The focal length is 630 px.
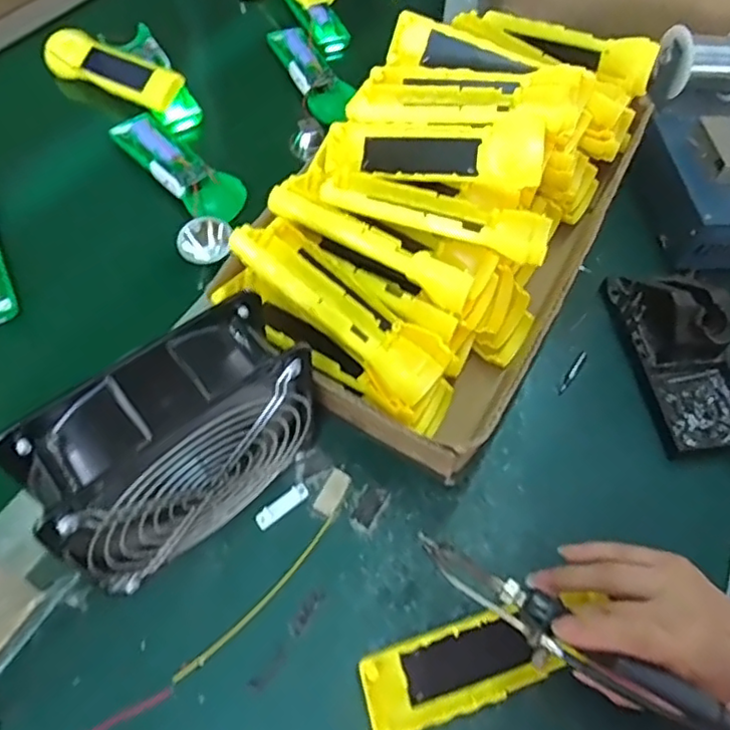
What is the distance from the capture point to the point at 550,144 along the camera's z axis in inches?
18.66

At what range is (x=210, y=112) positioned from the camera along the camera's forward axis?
3.522 feet

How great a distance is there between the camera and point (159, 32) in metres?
0.960

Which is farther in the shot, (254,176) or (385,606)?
(254,176)

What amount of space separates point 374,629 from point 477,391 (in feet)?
0.608

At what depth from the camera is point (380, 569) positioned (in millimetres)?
435

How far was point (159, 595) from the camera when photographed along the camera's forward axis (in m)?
0.418

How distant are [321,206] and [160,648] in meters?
0.293

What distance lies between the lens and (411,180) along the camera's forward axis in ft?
1.514

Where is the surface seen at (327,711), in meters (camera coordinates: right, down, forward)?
(-0.020, 0.195, 0.400)

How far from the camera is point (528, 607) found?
0.382 m

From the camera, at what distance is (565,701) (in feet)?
1.313

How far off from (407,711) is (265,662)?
0.284ft

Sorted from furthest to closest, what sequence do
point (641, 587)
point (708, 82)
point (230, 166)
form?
point (230, 166)
point (708, 82)
point (641, 587)

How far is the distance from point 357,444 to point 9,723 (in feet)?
0.807

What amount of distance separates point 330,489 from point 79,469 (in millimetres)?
170

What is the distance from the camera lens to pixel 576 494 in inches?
18.55

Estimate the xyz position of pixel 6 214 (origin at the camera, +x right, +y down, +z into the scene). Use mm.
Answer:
(-334, -144, 596)

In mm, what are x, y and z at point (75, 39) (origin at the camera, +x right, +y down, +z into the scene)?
(-304, -344, 639)

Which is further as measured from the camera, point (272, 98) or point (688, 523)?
point (272, 98)

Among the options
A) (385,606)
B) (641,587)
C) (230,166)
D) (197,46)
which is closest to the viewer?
(641,587)

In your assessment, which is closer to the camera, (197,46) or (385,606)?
(385,606)

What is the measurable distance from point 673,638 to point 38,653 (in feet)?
1.167
